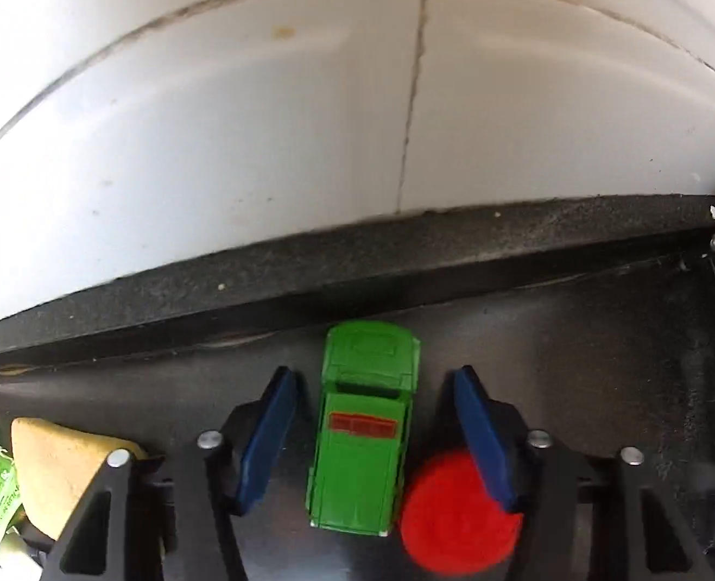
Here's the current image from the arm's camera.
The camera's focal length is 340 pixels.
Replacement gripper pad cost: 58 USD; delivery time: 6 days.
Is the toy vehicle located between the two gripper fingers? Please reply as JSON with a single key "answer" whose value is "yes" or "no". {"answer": "yes"}
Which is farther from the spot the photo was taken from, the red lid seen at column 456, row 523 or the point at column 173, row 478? The red lid seen at column 456, row 523
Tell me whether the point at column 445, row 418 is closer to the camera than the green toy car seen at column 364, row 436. No
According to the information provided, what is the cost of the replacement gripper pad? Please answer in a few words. 58 USD
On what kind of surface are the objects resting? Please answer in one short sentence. The objects are resting on a smooth, dark surface.
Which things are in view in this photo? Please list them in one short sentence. In view are a green toy car, a round red object, a yellowish object, part of a green and white item, a large white curved structure, and the gripper's fingers.
